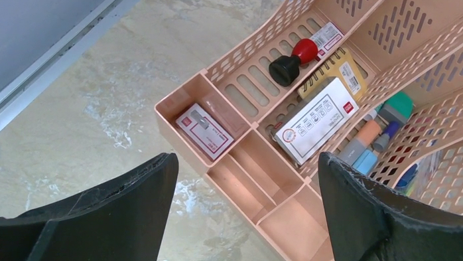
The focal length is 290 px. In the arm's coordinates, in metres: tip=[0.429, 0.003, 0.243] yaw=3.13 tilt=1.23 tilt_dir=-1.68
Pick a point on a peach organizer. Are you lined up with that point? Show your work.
Peach organizer: pixel (432, 10)
Where the gripper would land, going straight down: (206, 199)
Gap right in the picture ~ 0.243 m
Gap up in the picture ~ 0.214 m
Picture right, in the arm's axes = (cos(yaw), sin(yaw)) = (cos(3.13), sin(3.13)) = (-1.000, 0.012)
Picture up, in the arm's axes = (-sin(yaw), cos(yaw)) = (-0.012, -1.000)
Move = gap right * picture right + gap up * picture up = 0.243 * (-1.000, 0.012) + 0.214 * (-0.012, -1.000) = (-0.246, -0.211) m
Target = tip + move = (0.429, 0.003) + (-0.246, -0.211) = (0.183, -0.208) m
Distance to move = sqrt((-0.246)**2 + (-0.211)**2) = 0.324 m
Lined up (within 0.02 m)? 0.324 >= 0.02, so no
